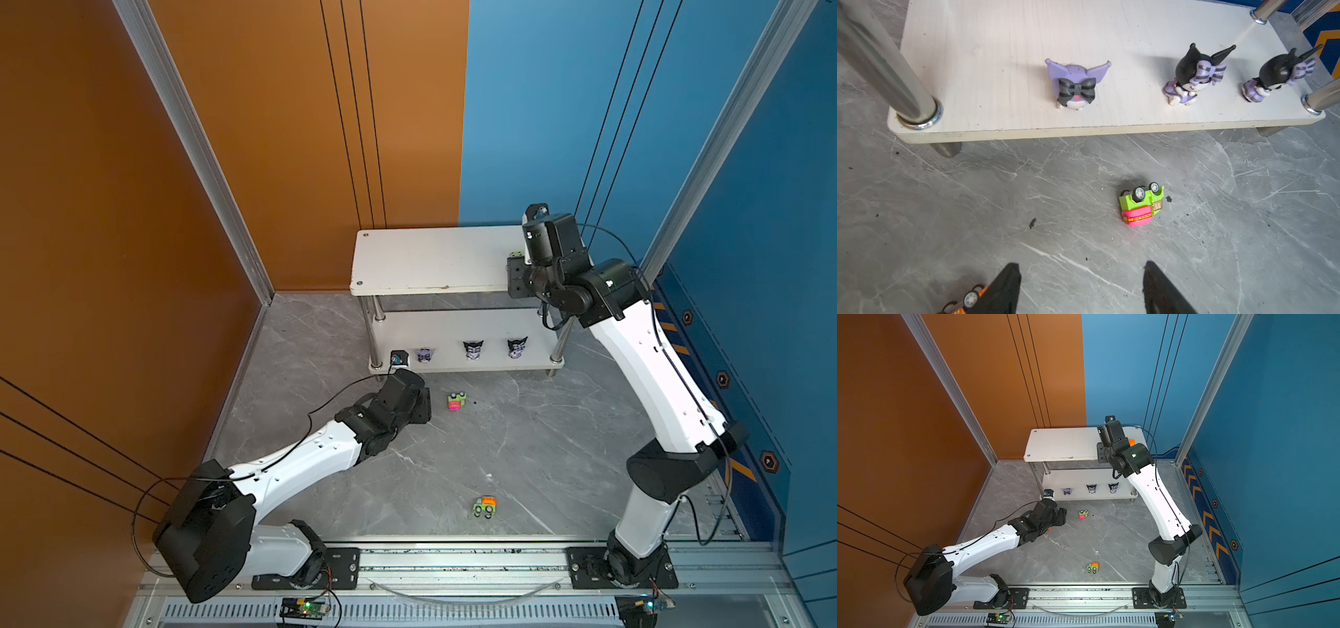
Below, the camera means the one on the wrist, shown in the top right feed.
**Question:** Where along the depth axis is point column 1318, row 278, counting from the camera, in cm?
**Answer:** approximately 27.5 cm

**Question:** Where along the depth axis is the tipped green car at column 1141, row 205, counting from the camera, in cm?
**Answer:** approximately 22.3 cm

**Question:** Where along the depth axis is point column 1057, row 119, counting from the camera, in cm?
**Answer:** approximately 18.7 cm

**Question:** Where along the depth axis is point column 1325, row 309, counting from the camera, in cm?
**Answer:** approximately 26.1 cm

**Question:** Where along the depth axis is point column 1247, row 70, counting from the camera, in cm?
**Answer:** approximately 28.5 cm

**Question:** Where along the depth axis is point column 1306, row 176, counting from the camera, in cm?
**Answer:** approximately 33.6 cm

